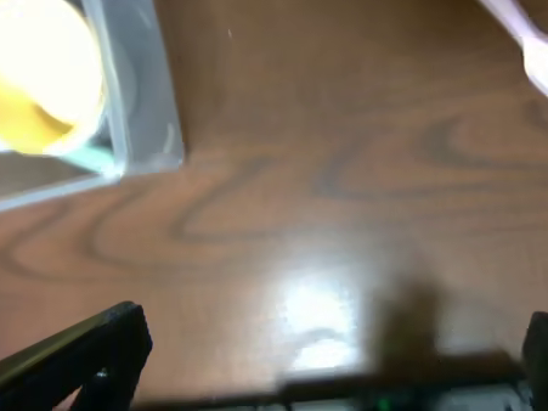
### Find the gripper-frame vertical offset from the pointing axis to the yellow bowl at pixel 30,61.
1.6 inches up

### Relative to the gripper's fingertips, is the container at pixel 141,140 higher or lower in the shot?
higher

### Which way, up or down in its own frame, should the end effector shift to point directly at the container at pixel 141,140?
down

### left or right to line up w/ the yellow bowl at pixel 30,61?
left

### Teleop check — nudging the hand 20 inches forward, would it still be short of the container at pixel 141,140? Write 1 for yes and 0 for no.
0

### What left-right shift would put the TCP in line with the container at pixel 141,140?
6.7 inches to the left

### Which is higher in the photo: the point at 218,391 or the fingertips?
the fingertips

